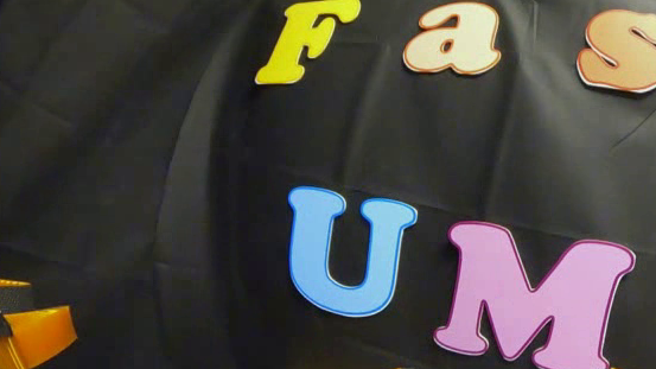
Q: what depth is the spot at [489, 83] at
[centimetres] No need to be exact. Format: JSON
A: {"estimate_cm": 73}
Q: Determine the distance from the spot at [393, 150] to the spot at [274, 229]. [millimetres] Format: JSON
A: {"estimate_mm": 386}
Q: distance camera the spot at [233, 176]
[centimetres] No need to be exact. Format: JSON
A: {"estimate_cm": 109}
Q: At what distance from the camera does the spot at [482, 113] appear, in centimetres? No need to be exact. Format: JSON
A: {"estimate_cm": 72}
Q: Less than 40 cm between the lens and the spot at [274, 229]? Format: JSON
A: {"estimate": false}
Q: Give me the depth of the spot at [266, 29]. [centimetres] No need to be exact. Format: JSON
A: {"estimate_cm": 116}
